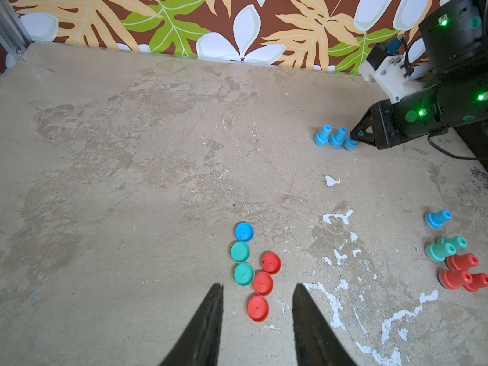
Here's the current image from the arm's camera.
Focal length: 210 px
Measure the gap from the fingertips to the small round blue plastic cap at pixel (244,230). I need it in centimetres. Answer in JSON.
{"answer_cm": 20}
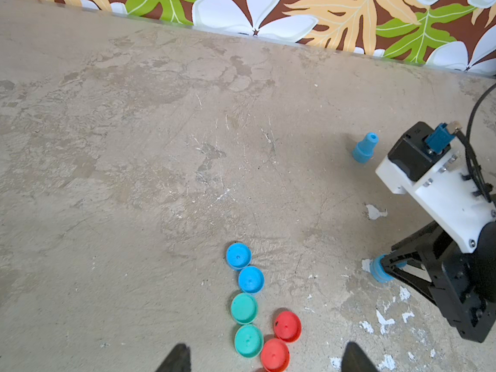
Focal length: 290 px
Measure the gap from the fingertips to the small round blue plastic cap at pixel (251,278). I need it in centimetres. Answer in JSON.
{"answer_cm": 20}
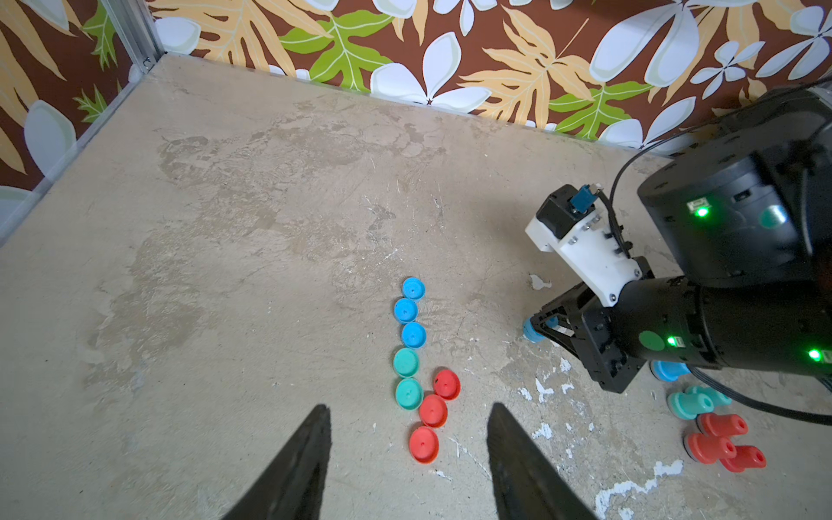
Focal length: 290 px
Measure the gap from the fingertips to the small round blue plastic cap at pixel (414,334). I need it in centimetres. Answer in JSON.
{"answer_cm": 21}
